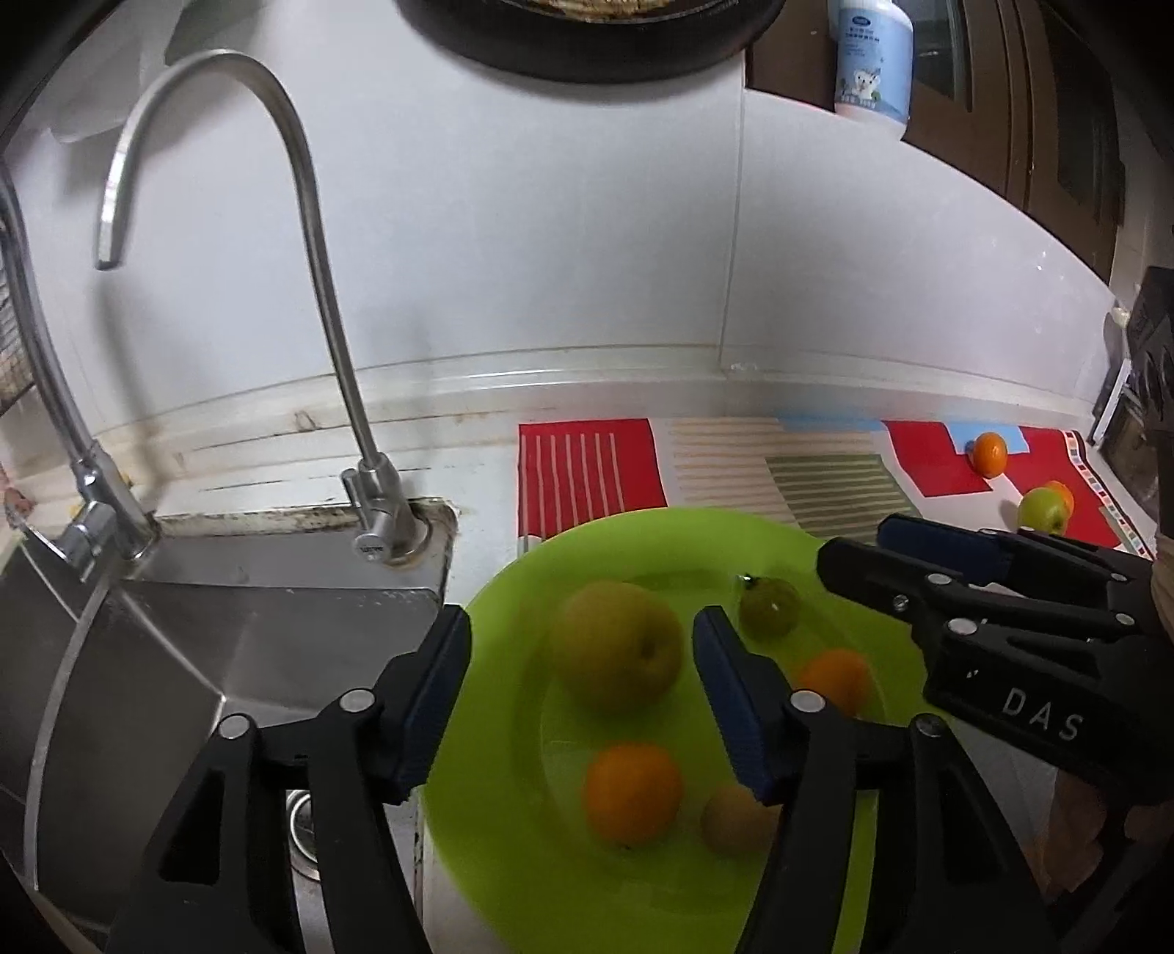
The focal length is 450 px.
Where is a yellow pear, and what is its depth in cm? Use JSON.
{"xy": [617, 646], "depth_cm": 14.9}
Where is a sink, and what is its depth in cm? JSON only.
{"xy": [243, 646], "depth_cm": 26.5}
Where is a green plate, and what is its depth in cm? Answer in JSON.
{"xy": [695, 546], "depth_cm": 21.6}
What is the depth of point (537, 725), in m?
0.157
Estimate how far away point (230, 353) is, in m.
0.253
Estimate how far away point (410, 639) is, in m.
0.250
